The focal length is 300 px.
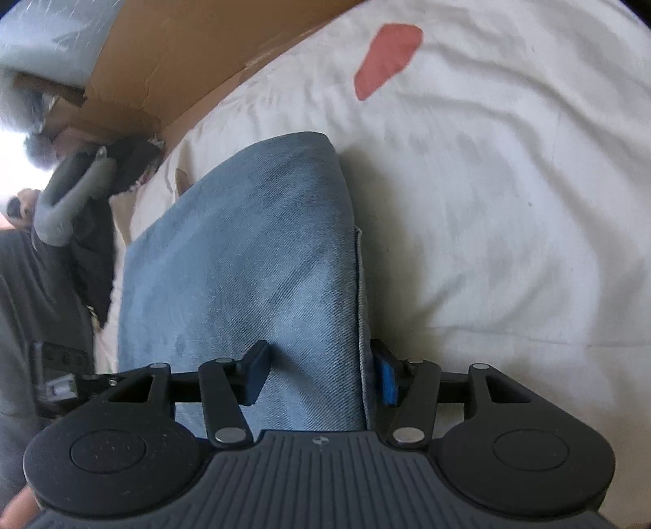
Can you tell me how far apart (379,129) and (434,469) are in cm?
17.5

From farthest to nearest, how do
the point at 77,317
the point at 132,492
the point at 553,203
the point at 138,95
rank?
the point at 77,317 > the point at 138,95 > the point at 553,203 > the point at 132,492

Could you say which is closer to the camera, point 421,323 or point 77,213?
point 421,323

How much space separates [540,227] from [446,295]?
5.5 centimetres

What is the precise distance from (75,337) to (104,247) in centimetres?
32.5

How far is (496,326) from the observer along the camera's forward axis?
11.4cm

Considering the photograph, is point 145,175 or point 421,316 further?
point 145,175

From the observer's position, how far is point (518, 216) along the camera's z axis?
11.1 cm

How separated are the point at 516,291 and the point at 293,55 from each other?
0.938 feet

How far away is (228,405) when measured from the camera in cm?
6.8

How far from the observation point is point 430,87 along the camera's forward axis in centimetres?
14.4

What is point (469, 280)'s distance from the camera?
0.408ft

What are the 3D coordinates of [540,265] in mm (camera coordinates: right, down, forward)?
(96, -6, 103)

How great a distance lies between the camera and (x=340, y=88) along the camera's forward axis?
0.189 m

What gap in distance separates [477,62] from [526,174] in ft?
0.262

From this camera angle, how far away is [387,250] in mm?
152

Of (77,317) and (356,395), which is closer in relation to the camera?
(356,395)

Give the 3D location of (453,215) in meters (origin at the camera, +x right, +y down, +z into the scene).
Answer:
(0.065, -0.030, 0.132)

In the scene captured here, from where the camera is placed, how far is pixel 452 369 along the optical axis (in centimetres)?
12.3

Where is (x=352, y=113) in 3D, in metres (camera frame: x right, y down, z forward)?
(0.023, -0.111, 0.179)

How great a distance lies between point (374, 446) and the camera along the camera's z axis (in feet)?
0.174

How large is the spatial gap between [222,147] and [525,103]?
0.916 ft

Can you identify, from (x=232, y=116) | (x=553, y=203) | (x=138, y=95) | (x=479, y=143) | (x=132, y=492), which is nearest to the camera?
(x=132, y=492)
